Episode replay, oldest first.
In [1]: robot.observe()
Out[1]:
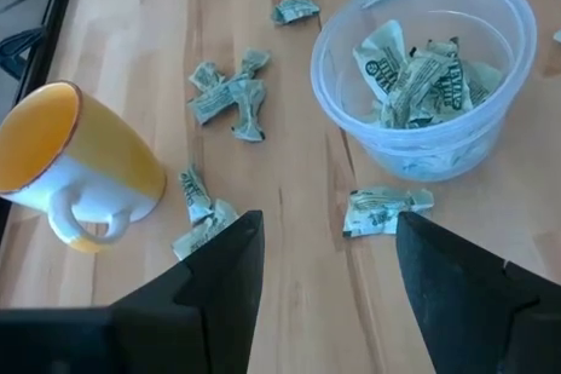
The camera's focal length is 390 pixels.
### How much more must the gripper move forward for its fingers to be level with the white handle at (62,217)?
approx. 12 centimeters

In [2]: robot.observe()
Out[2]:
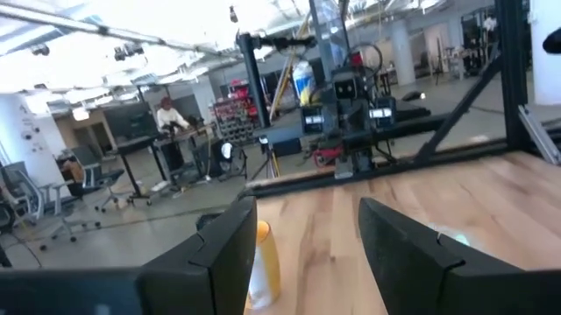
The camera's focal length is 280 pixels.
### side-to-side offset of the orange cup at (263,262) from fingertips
left 4 centimeters

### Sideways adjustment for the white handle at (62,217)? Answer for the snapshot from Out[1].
left 16 centimeters

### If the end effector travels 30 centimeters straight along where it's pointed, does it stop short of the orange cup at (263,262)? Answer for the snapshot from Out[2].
no

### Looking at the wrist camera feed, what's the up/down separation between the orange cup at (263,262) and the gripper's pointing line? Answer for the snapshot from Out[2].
down 21 centimeters

